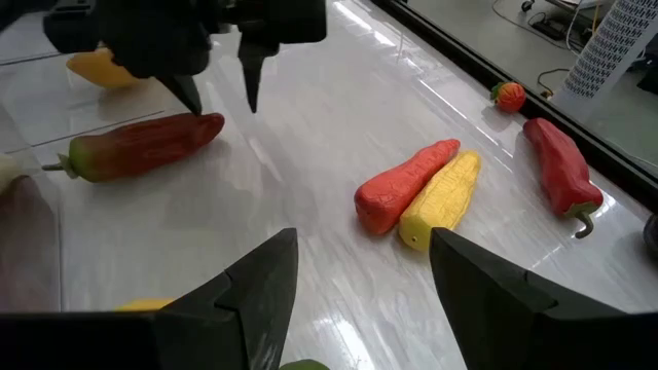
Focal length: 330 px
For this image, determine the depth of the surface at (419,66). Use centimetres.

About 43.5 centimetres.

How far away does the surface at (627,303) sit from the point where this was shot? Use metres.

I'd say 0.241 metres.

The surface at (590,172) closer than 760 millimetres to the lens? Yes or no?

yes

